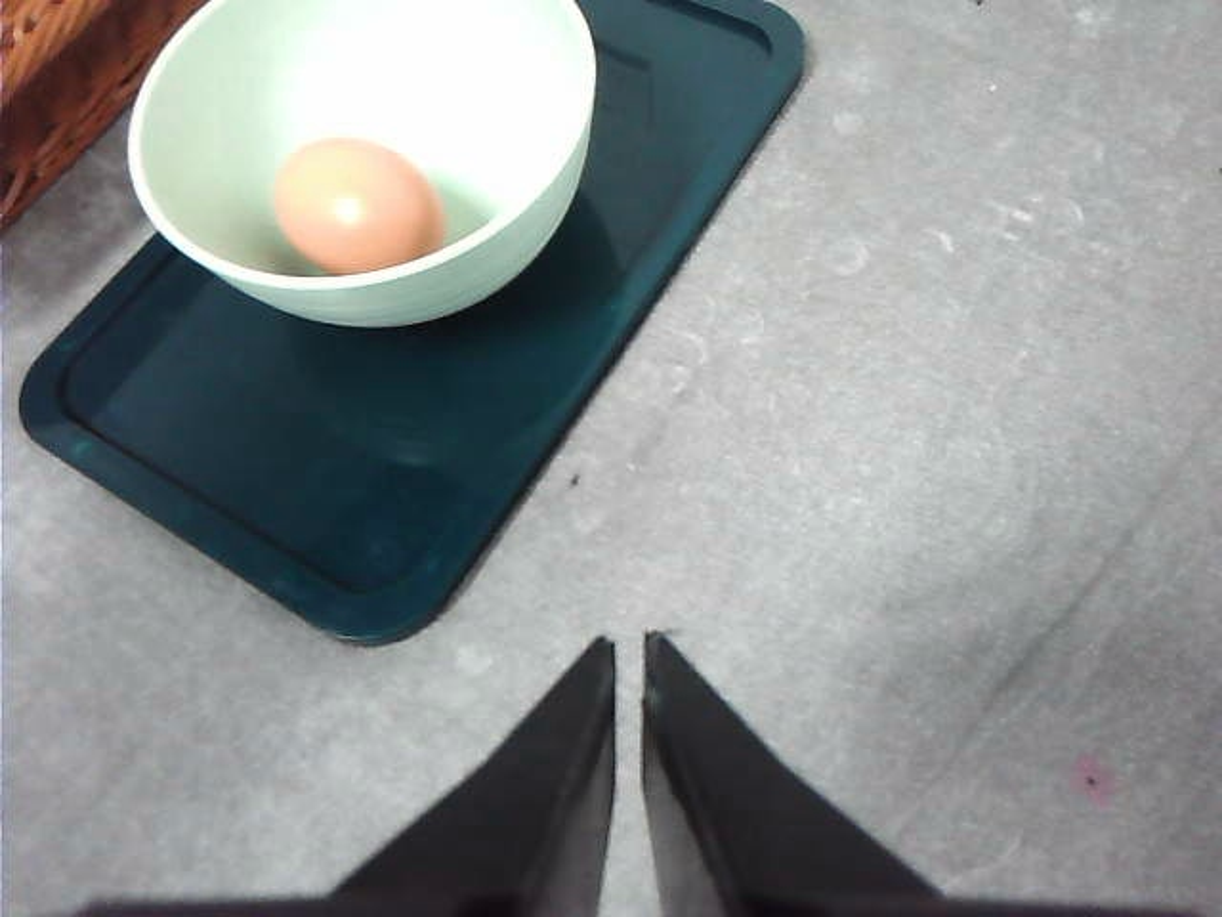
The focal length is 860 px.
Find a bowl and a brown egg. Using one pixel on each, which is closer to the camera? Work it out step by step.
Bowl: at (480, 172), depth ≈ 29.5 cm
Brown egg: at (354, 203), depth ≈ 24.9 cm
Comparison: 24.9 < 29.5
Answer: brown egg
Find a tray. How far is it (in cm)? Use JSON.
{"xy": [289, 461], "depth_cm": 26.6}
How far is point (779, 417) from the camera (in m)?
0.26
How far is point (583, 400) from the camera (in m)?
0.27
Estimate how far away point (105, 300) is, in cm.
29.3
